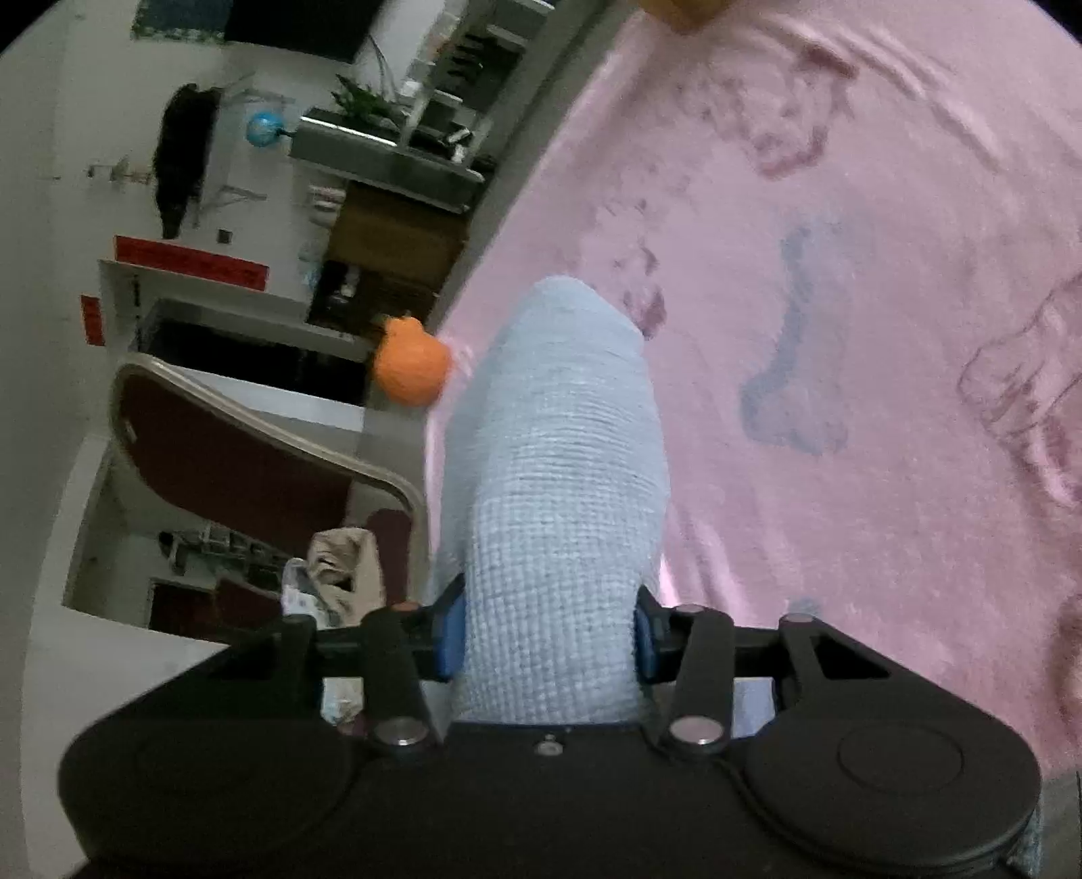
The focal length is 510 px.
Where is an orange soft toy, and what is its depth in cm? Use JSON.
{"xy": [411, 371], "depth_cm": 59.2}
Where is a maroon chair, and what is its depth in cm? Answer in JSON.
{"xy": [224, 445], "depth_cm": 61.3}
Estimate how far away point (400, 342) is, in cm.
59.3
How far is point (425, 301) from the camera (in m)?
2.405
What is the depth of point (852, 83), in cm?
17.0
